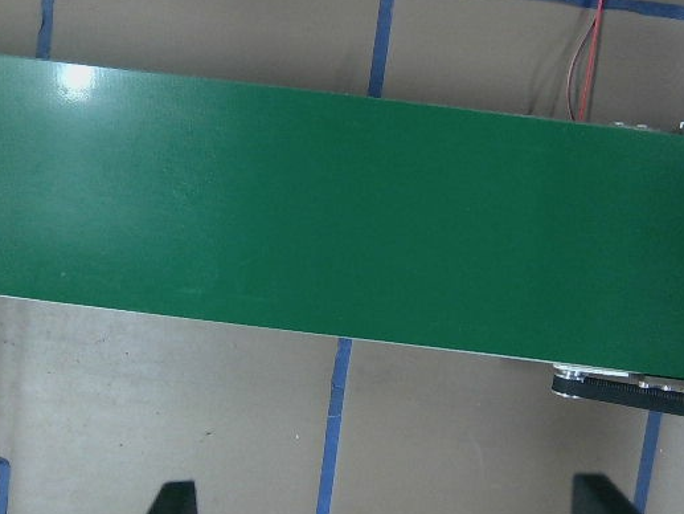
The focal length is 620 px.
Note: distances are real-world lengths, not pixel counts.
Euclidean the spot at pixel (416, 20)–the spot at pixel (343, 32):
0.05 m
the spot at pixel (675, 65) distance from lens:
0.44 m
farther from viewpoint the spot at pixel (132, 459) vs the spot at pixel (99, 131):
The spot at pixel (132, 459)
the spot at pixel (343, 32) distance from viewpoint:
0.44 m
